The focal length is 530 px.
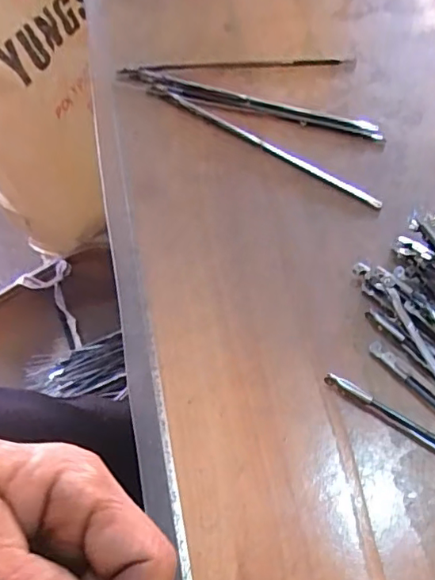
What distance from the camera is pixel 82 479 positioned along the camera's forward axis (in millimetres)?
174

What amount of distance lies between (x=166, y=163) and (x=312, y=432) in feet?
0.686

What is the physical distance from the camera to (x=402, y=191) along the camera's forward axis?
351 mm

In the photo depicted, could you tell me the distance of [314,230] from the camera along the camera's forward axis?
13.57 inches

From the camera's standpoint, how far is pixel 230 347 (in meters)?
0.300

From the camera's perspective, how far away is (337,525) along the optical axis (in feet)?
0.743

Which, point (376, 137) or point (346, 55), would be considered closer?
point (376, 137)

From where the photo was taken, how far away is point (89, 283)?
1.059 meters

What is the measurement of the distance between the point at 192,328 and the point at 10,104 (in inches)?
26.74

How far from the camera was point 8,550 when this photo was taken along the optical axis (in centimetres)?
15.6

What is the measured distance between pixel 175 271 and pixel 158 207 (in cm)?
5.1

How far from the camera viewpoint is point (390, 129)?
0.389m

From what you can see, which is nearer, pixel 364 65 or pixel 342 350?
pixel 342 350

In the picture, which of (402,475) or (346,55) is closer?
(402,475)

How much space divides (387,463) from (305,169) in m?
0.204

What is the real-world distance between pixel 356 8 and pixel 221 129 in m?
0.165

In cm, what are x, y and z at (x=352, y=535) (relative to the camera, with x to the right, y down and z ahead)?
(6.2, 11.3, 22.3)

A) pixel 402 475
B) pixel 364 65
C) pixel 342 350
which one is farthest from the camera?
pixel 364 65

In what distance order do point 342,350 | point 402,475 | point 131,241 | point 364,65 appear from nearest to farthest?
point 402,475
point 342,350
point 131,241
point 364,65

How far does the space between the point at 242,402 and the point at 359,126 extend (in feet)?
0.708

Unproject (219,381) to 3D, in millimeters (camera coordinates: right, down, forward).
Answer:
(2, 51, 289)

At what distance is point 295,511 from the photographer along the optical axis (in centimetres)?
23.6

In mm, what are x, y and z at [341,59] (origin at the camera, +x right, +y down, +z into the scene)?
(94, -158, 428)
